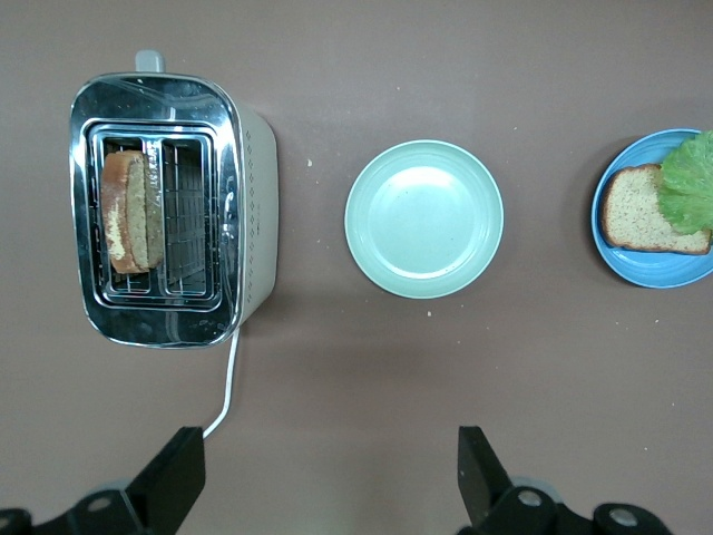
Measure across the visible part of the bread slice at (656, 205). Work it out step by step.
Actual size ~ 10.7 cm
Opposite edges: (654, 251), (659, 166)
Size in the image = sqrt((659 - 654)**2 + (251 - 166)**2) = 85 px
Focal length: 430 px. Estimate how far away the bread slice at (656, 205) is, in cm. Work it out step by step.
Depth = focal length * actual size / size in the image = 430 * 10.7 / 85 = 54.1 cm
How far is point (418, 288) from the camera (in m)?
0.566
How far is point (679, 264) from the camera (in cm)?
56.2
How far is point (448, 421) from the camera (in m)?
0.618
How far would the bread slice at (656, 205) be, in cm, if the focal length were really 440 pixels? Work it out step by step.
Depth = focal length * actual size / size in the image = 440 * 10.7 / 85 = 55.4 cm
